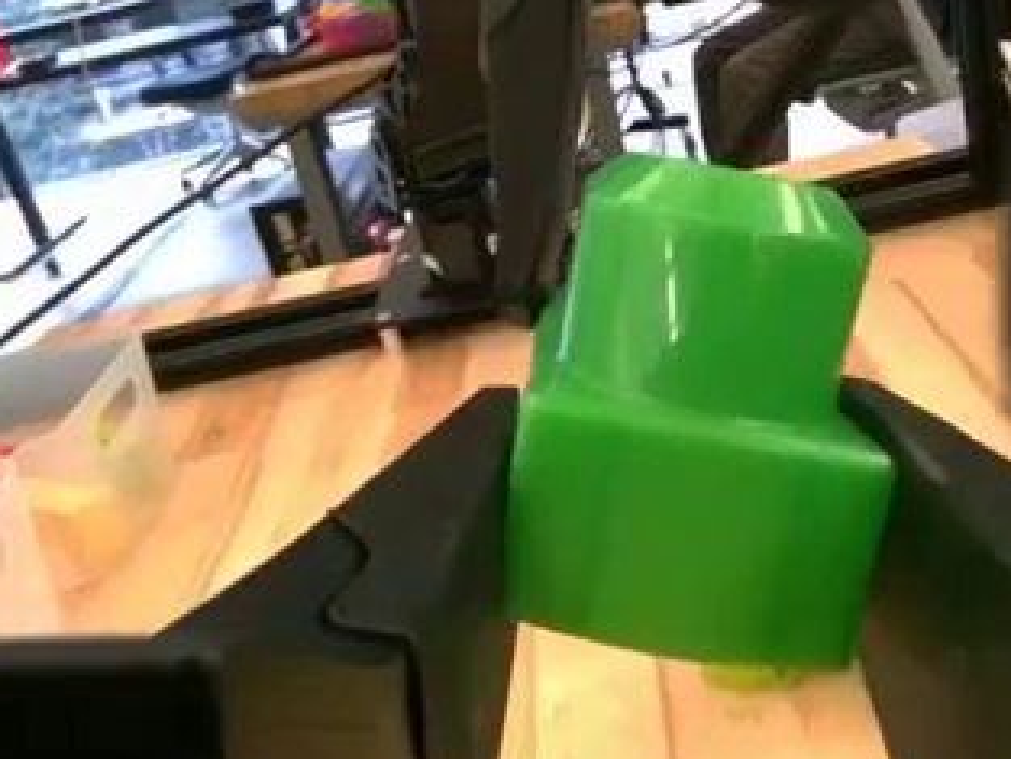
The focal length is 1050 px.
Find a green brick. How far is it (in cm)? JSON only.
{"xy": [702, 415], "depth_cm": 8.7}
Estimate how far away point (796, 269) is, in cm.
8.7
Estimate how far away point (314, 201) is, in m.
2.068
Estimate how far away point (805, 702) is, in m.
0.343
